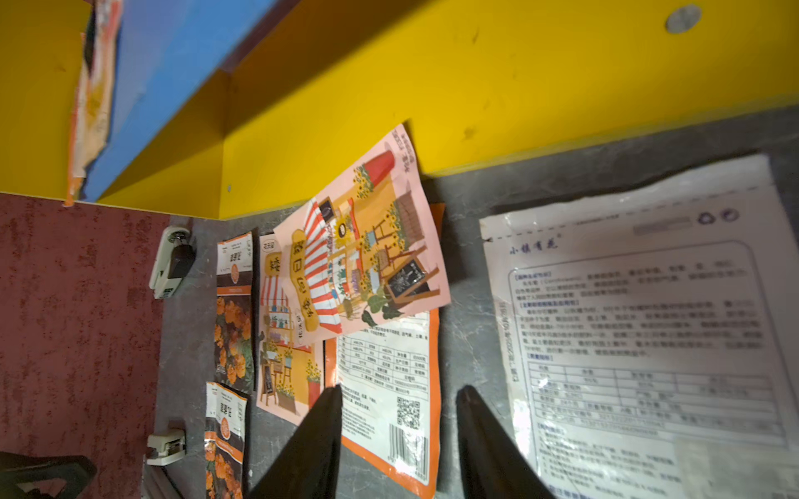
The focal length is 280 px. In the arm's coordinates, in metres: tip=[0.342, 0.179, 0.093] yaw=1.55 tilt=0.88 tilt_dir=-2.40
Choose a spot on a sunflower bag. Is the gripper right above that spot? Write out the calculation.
Sunflower bag: at (234, 373)
Going straight down, the gripper lands at: (489, 357)
Gap right in the picture ≈ -0.314 m
Gap up in the picture ≈ -0.065 m
Picture right, in the arm's axes = (cos(yaw), sin(yaw)) = (cos(1.55), sin(1.55)) = (0.021, 1.000)
Picture up, in the arm's axes = (-sin(yaw), cos(yaw)) = (-1.000, 0.021)
Move = gap right × picture right + gap up × picture up = -0.314 × (0.021, 1.000) + (-0.065) × (-1.000, 0.021) = (0.058, -0.315) m
New position = tip + move = (0.342, 0.179) + (0.058, -0.315) = (0.400, -0.136) m
Length of the move = √(0.058² + (-0.315)²) = 0.320 m
Lined up (within 0.02 m)? 0.320 ≥ 0.02, so no
